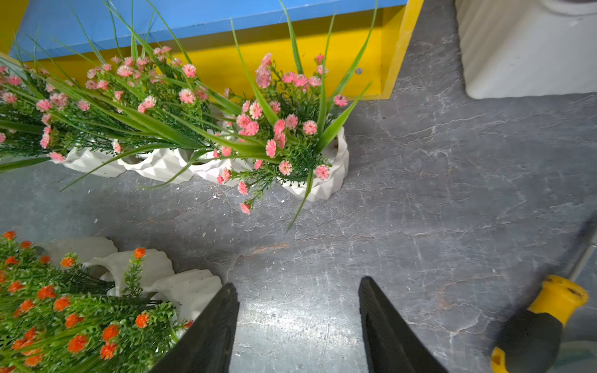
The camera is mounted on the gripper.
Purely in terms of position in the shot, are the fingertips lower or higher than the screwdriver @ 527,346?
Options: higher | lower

higher

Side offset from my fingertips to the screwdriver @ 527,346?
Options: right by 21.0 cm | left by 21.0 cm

right by 21.0 cm

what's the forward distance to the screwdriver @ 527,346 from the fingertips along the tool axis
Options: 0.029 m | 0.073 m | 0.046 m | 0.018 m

0.046 m

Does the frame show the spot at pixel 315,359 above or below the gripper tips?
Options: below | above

below

